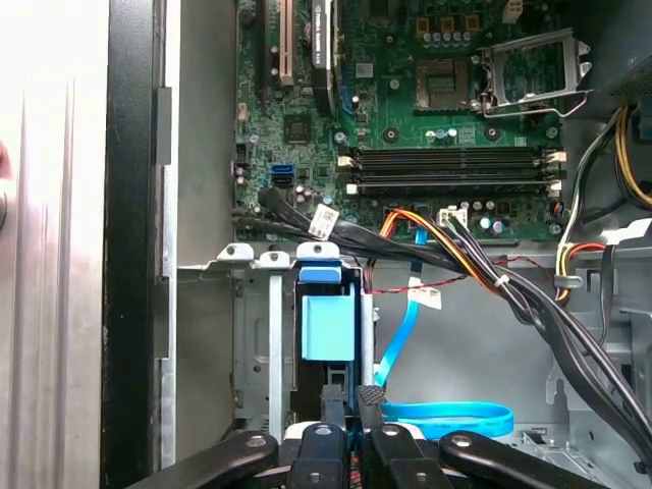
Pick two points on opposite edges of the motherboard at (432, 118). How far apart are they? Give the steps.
Actual size ≈ 24.3 cm
Edges: (236, 112), (562, 122)
Size in pixels = √((562 − 236)² + (122 − 112)²) = 326 px
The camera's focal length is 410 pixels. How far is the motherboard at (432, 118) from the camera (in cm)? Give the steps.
Depth = focal length × actual size ÷ size in pixels = 410 × 24.3 ÷ 326 = 30.6 cm
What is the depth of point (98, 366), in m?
0.33
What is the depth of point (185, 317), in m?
0.23
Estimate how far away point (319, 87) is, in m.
0.24
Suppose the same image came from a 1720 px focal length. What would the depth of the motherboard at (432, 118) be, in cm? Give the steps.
Depth = focal length × actual size ÷ size in pixels = 1720 × 24.3 ÷ 326 = 128.2 cm
